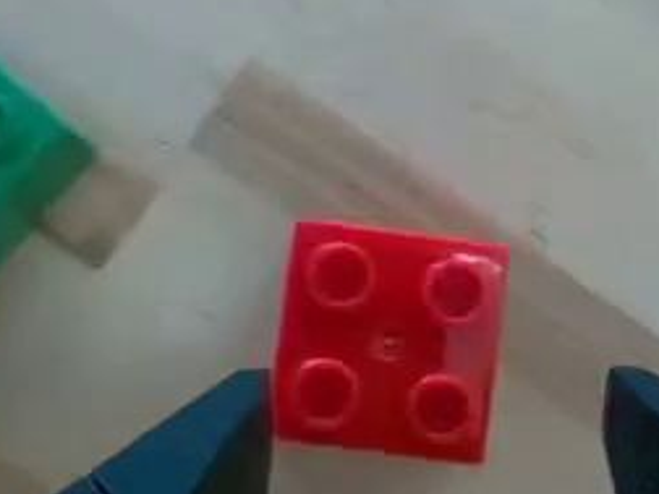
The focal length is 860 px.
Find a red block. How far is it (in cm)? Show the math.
Position in the image: (393, 291)
Edges: (279, 327), (495, 355)
Apparent size = sqrt((495 - 279)**2 + (355 - 327)**2) = 218 px
Actual size ~ 3.0 cm
Depth = focal length * actual size / apparent size = 860 * 3.0 / 218 = 11.8 cm
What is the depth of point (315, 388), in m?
0.12
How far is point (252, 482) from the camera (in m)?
0.09
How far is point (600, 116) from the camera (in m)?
0.14
